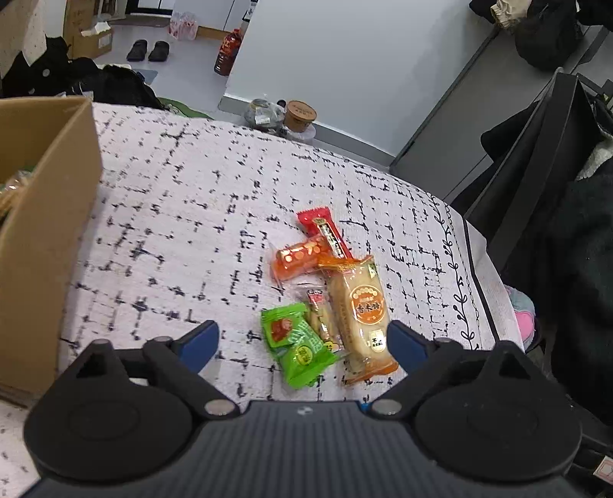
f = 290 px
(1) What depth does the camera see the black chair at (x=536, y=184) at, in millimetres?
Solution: The z-distance from the camera to the black chair at (x=536, y=184) is 259 millimetres.
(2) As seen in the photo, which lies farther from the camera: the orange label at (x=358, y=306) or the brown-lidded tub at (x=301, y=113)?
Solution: Given the orange label at (x=358, y=306) and the brown-lidded tub at (x=301, y=113), the farther one from the lens is the brown-lidded tub.
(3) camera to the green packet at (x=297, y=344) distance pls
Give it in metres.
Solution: The green packet at (x=297, y=344) has a depth from the camera of 0.185 metres.
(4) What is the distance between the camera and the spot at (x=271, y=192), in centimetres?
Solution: Measured from the camera, the spot at (x=271, y=192) is 28.2 centimetres away.
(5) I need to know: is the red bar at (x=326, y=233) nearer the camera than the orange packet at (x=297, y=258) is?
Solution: No.
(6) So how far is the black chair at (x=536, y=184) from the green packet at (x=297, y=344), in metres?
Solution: From the black chair at (x=536, y=184) to the green packet at (x=297, y=344) it is 0.340 metres.
